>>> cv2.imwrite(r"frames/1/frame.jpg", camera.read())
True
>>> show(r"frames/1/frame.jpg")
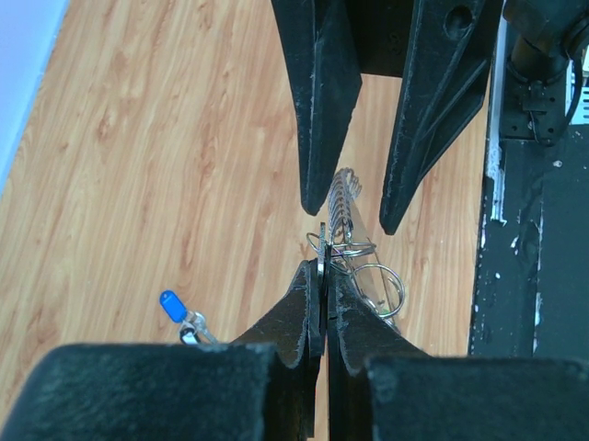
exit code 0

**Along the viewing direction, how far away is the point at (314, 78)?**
Close to 14.9cm.

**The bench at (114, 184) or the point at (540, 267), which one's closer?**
The closer one is the point at (540, 267).

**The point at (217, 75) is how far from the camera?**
Looks like 60.3cm.

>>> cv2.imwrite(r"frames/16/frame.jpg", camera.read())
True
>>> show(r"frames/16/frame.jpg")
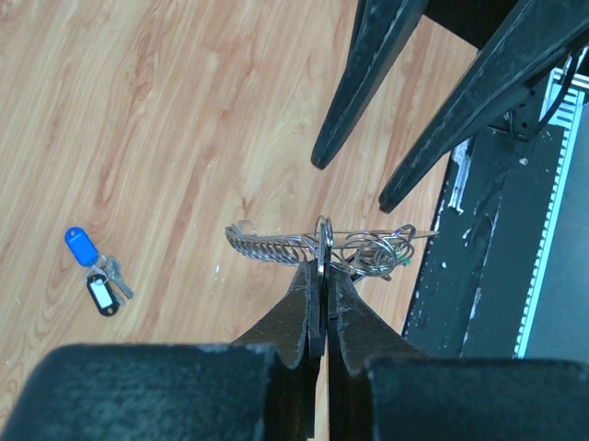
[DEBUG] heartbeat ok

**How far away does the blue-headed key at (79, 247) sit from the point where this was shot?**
Its depth is about 45.0cm.

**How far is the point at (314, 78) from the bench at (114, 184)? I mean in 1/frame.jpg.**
About 52.8cm apart.

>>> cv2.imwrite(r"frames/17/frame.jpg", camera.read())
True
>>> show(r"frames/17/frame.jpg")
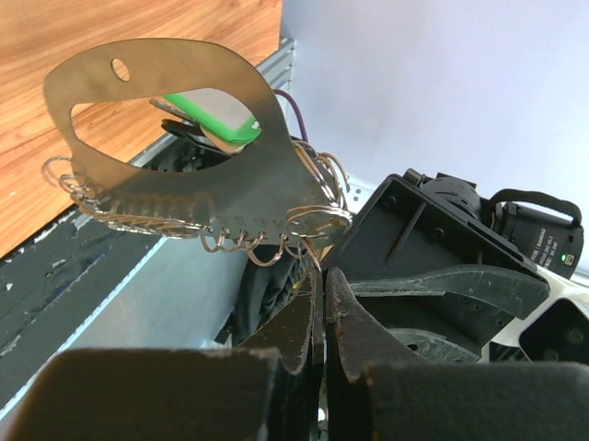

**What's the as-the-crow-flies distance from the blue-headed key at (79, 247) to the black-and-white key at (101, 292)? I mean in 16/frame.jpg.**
Estimated: 5.6cm.

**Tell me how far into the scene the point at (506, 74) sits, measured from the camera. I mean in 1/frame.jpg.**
That's 47.0cm.

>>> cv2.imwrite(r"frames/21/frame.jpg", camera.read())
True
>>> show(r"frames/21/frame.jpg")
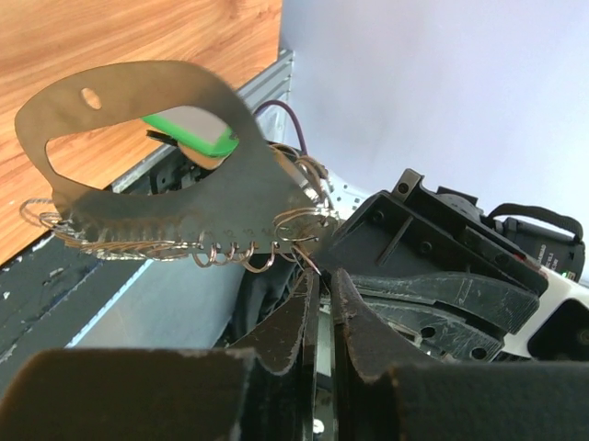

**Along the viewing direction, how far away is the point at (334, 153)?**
Maybe 80.2cm.

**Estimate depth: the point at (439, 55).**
62.5cm or so.

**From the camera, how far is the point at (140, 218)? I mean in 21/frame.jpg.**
Its depth is about 14.5cm.

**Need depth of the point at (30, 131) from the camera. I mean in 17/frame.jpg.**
Roughly 27.9cm from the viewpoint.

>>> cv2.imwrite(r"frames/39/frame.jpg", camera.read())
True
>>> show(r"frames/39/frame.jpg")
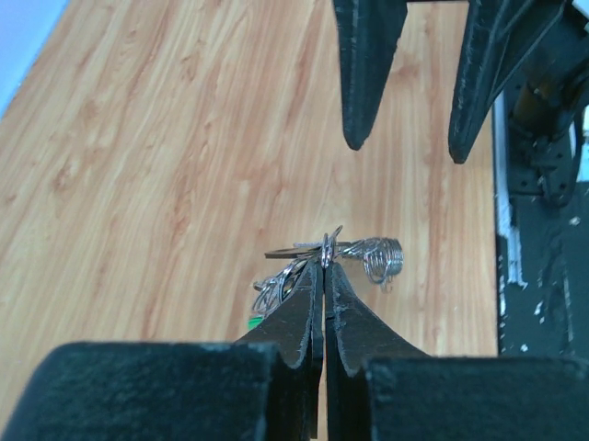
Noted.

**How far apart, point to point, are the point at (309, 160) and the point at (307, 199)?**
I'd say 5.4cm.

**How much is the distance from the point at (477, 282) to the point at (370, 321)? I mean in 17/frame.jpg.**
Roughly 11.2cm.

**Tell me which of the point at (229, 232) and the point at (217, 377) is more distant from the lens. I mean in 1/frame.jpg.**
The farther one is the point at (229, 232).

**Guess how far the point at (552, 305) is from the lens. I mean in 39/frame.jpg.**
Roughly 36.9cm from the viewpoint.

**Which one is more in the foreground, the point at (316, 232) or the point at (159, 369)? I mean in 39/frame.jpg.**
Looks like the point at (159, 369).

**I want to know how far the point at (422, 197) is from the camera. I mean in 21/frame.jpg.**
Close to 21.6cm.

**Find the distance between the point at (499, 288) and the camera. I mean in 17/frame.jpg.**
That's 18.2cm.

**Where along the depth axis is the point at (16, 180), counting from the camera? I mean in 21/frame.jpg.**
Estimated at 28.2cm.

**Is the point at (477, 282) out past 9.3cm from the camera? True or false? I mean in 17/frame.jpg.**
True.

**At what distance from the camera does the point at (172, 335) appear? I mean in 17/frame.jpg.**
Estimated at 61.7cm.

